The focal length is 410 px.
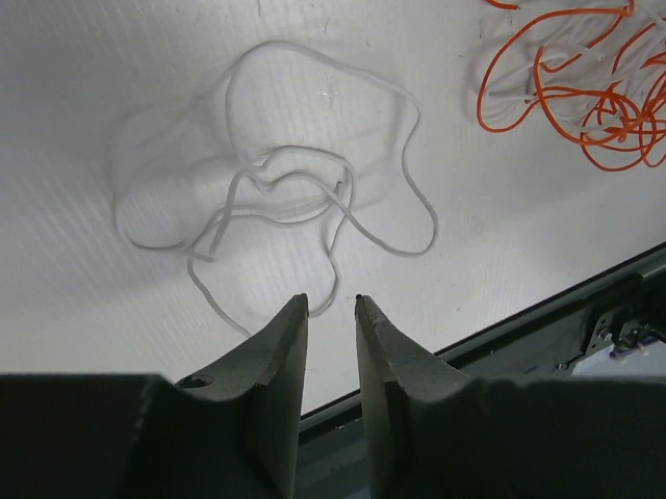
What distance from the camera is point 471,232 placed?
26.3 cm

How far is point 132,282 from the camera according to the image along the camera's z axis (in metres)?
0.190

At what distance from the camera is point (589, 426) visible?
0.030 metres

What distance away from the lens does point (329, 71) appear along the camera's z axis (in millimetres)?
170

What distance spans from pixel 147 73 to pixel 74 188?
0.054m

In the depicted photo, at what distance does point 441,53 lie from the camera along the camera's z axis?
0.604ft

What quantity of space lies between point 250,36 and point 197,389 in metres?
0.134

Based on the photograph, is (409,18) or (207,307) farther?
(207,307)

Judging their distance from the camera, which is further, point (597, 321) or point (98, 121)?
point (597, 321)

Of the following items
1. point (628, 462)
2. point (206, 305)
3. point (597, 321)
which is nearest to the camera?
point (628, 462)

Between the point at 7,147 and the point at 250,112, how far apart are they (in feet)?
0.284

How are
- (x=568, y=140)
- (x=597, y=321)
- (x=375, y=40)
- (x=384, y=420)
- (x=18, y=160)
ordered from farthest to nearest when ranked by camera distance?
(x=597, y=321) > (x=568, y=140) > (x=375, y=40) > (x=18, y=160) > (x=384, y=420)

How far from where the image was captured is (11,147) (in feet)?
0.467

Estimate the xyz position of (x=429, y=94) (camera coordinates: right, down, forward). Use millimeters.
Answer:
(44, -77, 194)

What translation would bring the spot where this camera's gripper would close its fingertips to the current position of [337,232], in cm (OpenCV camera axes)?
(0.3, -3.0, 7.1)

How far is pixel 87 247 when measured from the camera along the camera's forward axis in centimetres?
17.3

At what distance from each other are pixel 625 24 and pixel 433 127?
121 millimetres

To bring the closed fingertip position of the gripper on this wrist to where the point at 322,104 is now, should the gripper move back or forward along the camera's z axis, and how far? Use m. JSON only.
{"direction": "forward", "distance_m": 0.027}

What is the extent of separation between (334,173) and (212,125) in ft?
0.201

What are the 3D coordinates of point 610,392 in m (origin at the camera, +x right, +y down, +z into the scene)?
(0.022, 0.011, 0.032)

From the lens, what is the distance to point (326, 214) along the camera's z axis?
0.211 meters

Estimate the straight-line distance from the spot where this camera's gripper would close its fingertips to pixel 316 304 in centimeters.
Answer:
9.8

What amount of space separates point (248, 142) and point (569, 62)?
176mm

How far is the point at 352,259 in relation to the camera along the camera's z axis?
0.773ft

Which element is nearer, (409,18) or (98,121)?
(98,121)

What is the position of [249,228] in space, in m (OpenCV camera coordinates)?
(-0.042, -0.013, 0.198)

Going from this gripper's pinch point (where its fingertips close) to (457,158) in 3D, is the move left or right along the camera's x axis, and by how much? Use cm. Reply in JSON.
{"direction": "right", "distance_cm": 6.8}
